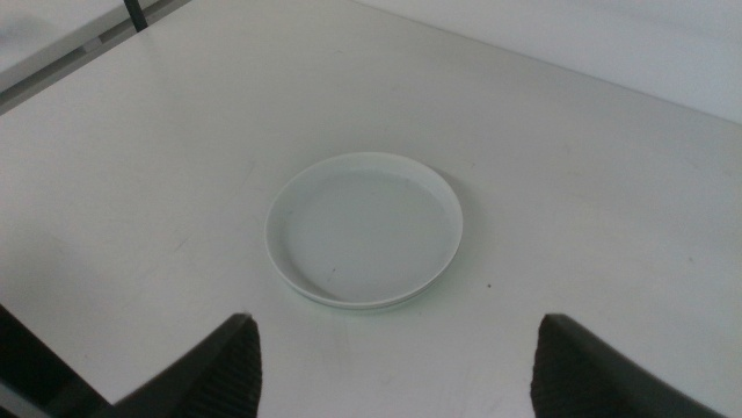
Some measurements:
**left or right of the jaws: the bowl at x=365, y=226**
left

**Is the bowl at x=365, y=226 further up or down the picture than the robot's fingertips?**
up

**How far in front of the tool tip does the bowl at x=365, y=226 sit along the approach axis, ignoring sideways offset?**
0.381 m

